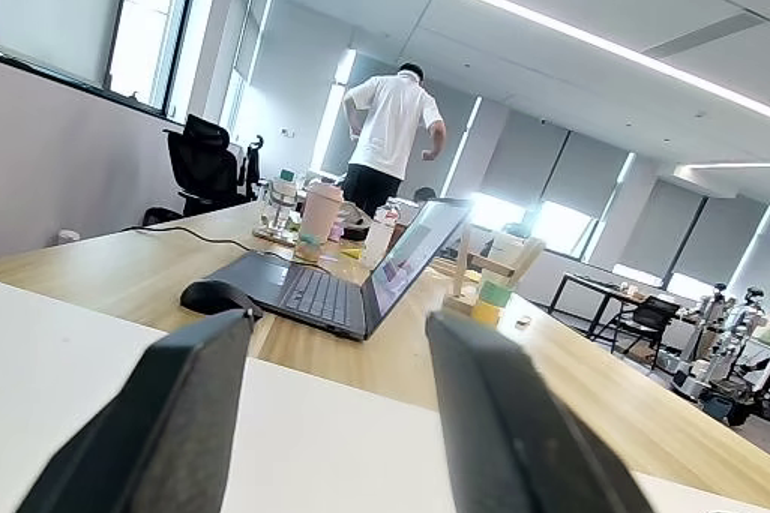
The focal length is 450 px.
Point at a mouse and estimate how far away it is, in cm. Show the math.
Location: (204, 297)
Endpoints: (182, 294), (252, 302)
Size in the image = √((252 − 182)² + (302 − 294)²) = 70 px
Physical size ≈ 7.6 cm
Depth = focal length × physical size ÷ size in the image = 450 × 7.6 ÷ 70 = 48.9 cm
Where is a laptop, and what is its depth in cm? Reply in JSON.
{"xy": [308, 299], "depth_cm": 63.9}
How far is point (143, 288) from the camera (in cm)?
49.9
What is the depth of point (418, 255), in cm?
66.0
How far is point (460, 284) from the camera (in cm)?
100.0
